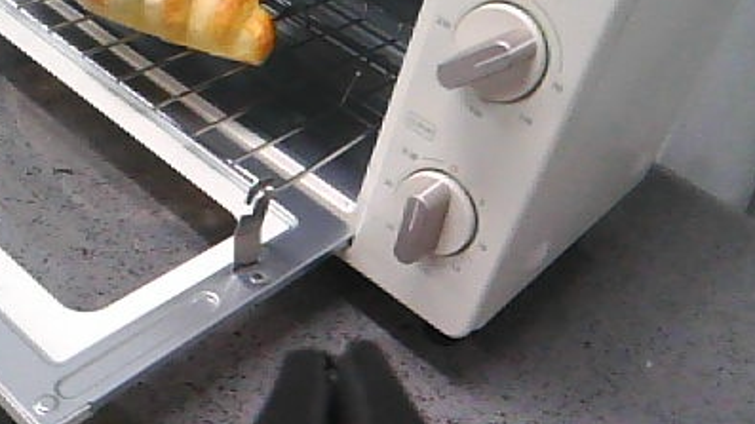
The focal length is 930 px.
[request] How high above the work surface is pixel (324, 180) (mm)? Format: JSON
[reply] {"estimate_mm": 39}
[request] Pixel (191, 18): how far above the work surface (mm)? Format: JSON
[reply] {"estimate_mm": 97}
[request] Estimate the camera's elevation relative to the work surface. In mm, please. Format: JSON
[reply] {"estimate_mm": 289}
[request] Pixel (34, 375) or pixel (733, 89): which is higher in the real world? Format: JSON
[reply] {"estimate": "pixel (733, 89)"}
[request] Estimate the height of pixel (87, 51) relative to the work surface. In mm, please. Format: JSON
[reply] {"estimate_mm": 38}
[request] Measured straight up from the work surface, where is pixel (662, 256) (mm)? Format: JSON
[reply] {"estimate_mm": 0}
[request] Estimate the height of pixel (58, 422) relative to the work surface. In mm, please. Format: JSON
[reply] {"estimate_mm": 34}
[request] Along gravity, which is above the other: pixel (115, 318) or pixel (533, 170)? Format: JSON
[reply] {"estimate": "pixel (533, 170)"}
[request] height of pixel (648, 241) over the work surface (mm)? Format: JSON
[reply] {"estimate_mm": 0}
